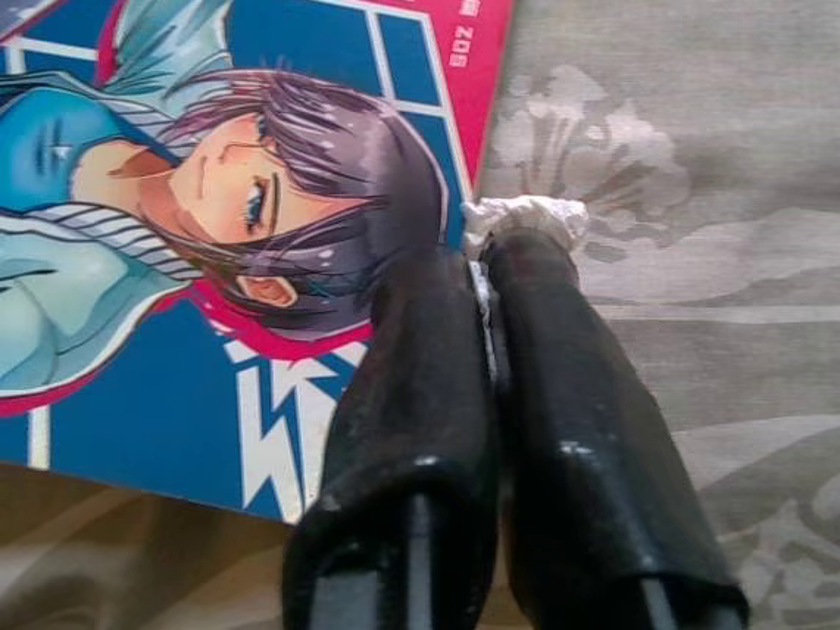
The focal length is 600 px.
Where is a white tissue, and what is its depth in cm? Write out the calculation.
Position in the image: (561, 218)
Edge pixels: (465, 229), (587, 220)
Span in pixels = √((587 - 465)² + (229 - 220)²) = 122 px
True span ≈ 2.5 cm
Distance = focal length · true span / span in pixels = 600 · 2.5 / 122 = 12.3 cm
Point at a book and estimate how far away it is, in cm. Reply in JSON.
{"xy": [246, 106], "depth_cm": 11.5}
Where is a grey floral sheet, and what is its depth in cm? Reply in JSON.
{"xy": [724, 84], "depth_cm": 13.2}
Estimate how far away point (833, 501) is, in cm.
11.9
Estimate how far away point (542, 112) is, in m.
0.126
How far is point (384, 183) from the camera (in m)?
0.112
